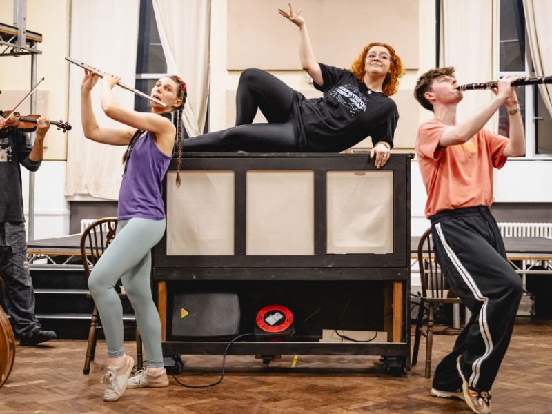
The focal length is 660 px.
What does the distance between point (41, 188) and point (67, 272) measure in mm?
3253

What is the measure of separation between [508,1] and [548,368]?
532cm

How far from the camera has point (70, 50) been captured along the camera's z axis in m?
7.40

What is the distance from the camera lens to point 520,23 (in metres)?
7.49

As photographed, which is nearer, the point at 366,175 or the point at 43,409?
the point at 43,409

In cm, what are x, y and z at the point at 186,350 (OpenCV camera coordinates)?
(-44, 71, 324)

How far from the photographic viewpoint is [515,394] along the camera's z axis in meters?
2.91

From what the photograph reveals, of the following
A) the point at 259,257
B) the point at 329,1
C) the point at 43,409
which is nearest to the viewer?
the point at 43,409

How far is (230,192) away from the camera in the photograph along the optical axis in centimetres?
325

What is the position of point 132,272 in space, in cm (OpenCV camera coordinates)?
(-63, 29, 289)

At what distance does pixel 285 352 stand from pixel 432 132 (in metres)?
1.31

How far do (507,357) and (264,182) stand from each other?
176cm

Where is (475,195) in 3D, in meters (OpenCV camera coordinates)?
(0.80, -0.05, 2.64)

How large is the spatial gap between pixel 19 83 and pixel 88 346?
16.4ft

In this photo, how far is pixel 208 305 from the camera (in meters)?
3.33

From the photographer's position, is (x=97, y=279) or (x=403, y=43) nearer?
(x=97, y=279)

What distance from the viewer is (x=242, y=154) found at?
127 inches

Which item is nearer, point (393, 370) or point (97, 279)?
point (97, 279)

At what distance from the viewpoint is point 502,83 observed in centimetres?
251

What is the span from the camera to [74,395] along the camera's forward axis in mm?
2872

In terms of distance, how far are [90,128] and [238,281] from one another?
1.09 metres

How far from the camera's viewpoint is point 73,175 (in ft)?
24.0

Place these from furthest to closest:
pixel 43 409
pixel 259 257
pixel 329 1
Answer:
1. pixel 329 1
2. pixel 259 257
3. pixel 43 409
